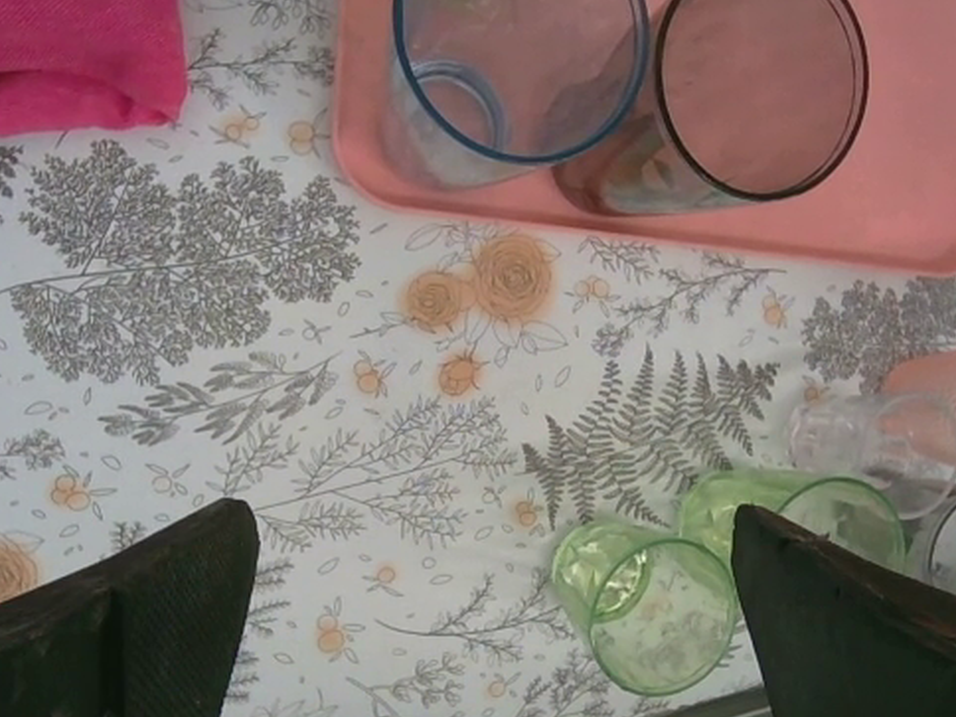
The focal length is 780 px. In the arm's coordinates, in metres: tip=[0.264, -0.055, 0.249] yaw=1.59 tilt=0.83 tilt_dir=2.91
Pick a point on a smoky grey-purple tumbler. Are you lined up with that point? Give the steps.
Smoky grey-purple tumbler: pixel (749, 83)
Spot straight below the gripper: (369, 425)
Offset right in the image ≈ 0.140 m
Offset up in the image ≈ 0.140 m
Image right, in the arm's axes = (cos(yaw), sin(yaw)) = (cos(1.59), sin(1.59)) = (-0.019, 1.000)
Image up, in the arm's axes = (-sin(yaw), cos(yaw)) = (-1.000, -0.019)
Move = offset right · image right + offset up · image up = 0.140 · (-0.019, 1.000) + 0.140 · (-1.000, -0.019) = (-0.143, 0.137) m
Target = tip + move = (0.264, -0.055) + (-0.143, 0.137) = (0.121, 0.082) m
Distance to move = √((-0.143)² + 0.137²) = 0.198 m
Lined up (within 0.02 m)? 0.198 ≥ 0.02, so no
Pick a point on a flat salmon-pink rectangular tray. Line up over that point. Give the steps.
Flat salmon-pink rectangular tray: pixel (887, 182)
Spot straight below the gripper: (369, 425)
Offset right in the image ≈ 0.296 m
Offset up in the image ≈ 0.133 m
Image right, in the arm's axes = (cos(yaw), sin(yaw)) = (cos(1.59), sin(1.59)) = (-0.019, 1.000)
Image up, in the arm's axes = (-sin(yaw), cos(yaw)) = (-1.000, -0.019)
Move = offset right · image right + offset up · image up = 0.296 · (-0.019, 1.000) + 0.133 · (-1.000, -0.019) = (-0.139, 0.293) m
Target = tip + move = (0.264, -0.055) + (-0.139, 0.293) = (0.125, 0.238) m
Distance to move = √((-0.139)² + 0.293²) = 0.324 m
Lined up already (within 0.02 m)? 0.324 ≥ 0.02, so no
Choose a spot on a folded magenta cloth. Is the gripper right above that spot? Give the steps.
Folded magenta cloth: pixel (18, 22)
Spot straight below the gripper: (369, 425)
Offset right in the image ≈ -0.136 m
Offset up in the image ≈ 0.160 m
Image right, in the arm's axes = (cos(yaw), sin(yaw)) = (cos(1.59), sin(1.59)) = (-0.019, 1.000)
Image up, in the arm's axes = (-sin(yaw), cos(yaw)) = (-1.000, -0.019)
Move = offset right · image right + offset up · image up = -0.136 · (-0.019, 1.000) + 0.160 · (-1.000, -0.019) = (-0.157, -0.139) m
Target = tip + move = (0.264, -0.055) + (-0.157, -0.139) = (0.107, -0.194) m
Distance to move = √((-0.157)² + (-0.139)²) = 0.210 m
Lined up (within 0.02 m)? 0.210 ≥ 0.02, so no
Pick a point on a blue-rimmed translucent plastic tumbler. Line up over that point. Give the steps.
Blue-rimmed translucent plastic tumbler: pixel (500, 64)
Spot straight below the gripper: (369, 425)
Offset right in the image ≈ 0.060 m
Offset up in the image ≈ 0.169 m
Image right, in the arm's axes = (cos(yaw), sin(yaw)) = (cos(1.59), sin(1.59)) = (-0.019, 1.000)
Image up, in the arm's axes = (-sin(yaw), cos(yaw)) = (-1.000, -0.019)
Move = offset right · image right + offset up · image up = 0.060 · (-0.019, 1.000) + 0.169 · (-1.000, -0.019) = (-0.170, 0.057) m
Target = tip + move = (0.264, -0.055) + (-0.170, 0.057) = (0.094, 0.002) m
Distance to move = √((-0.170)² + 0.057²) = 0.179 m
Lined up already (within 0.02 m)? 0.179 ≥ 0.02, so no
